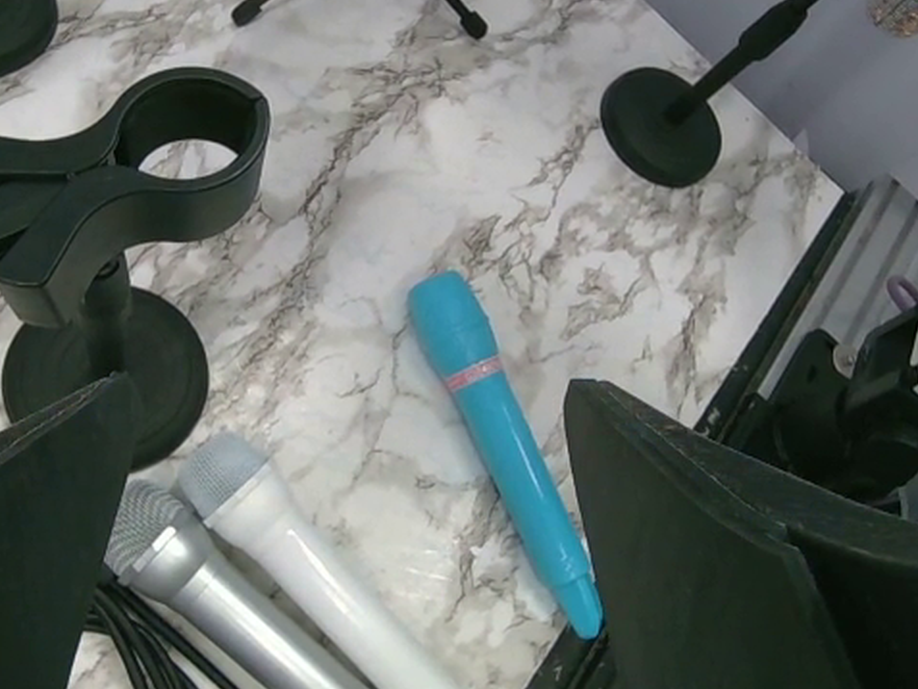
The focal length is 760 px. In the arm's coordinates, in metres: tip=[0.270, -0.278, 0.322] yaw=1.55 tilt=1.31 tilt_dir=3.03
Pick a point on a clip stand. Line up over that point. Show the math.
Clip stand: at (51, 210)
Where the gripper would land: (219, 548)
Gap right in the image ~ -0.072 m
Gap up in the image ~ 0.068 m
Image right, in the arm's axes = (cos(yaw), sin(yaw)) = (cos(1.55), sin(1.55)) = (0.021, 1.000)
Image up, in the arm's axes = (-sin(yaw), cos(yaw)) = (-1.000, 0.021)
Move = gap right * image right + gap up * image up = -0.072 * (0.021, 1.000) + 0.068 * (-1.000, 0.021) = (-0.070, -0.071) m
Target = tip + move = (0.270, -0.278) + (-0.070, -0.071) = (0.200, -0.349) m
Length of the move = sqrt((-0.070)**2 + (-0.071)**2) = 0.100 m
Already lined up (within 0.02 m)? 0.100 >= 0.02, so no
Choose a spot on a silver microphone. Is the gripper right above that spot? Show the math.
Silver microphone: at (162, 555)
Where the gripper would land: (219, 548)
Gap right in the image ~ -0.028 m
Gap up in the image ~ -0.006 m
Image right, in the arm's axes = (cos(yaw), sin(yaw)) = (cos(1.55), sin(1.55)) = (0.021, 1.000)
Image up, in the arm's axes = (-sin(yaw), cos(yaw)) = (-1.000, 0.021)
Move = gap right * image right + gap up * image up = -0.028 * (0.021, 1.000) + (-0.006) * (-1.000, 0.021) = (0.005, -0.028) m
Target = tip + move = (0.270, -0.278) + (0.005, -0.028) = (0.275, -0.306) m
Length of the move = sqrt(0.005**2 + (-0.028)**2) = 0.028 m
Lined up (within 0.02 m)? 0.028 >= 0.02, so no
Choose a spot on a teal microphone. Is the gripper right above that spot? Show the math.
Teal microphone: at (449, 316)
Where the gripper would land: (219, 548)
Gap right in the image ~ 0.127 m
Gap up in the image ~ 0.140 m
Image right, in the arm's axes = (cos(yaw), sin(yaw)) = (cos(1.55), sin(1.55)) = (0.021, 1.000)
Image up, in the arm's axes = (-sin(yaw), cos(yaw)) = (-1.000, 0.021)
Move = gap right * image right + gap up * image up = 0.127 * (0.021, 1.000) + 0.140 * (-1.000, 0.021) = (-0.137, 0.130) m
Target = tip + move = (0.270, -0.278) + (-0.137, 0.130) = (0.133, -0.148) m
Length of the move = sqrt((-0.137)**2 + 0.130**2) = 0.189 m
Lined up (within 0.02 m)? 0.189 >= 0.02, so no
